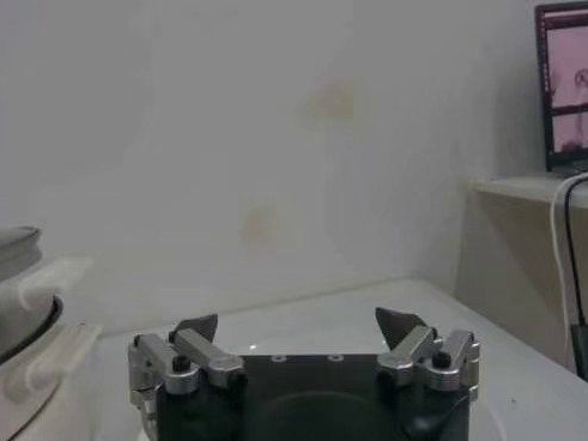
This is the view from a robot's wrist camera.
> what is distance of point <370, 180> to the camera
around 68.5 centimeters
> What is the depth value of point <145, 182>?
around 61.0 centimeters
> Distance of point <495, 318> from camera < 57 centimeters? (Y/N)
N
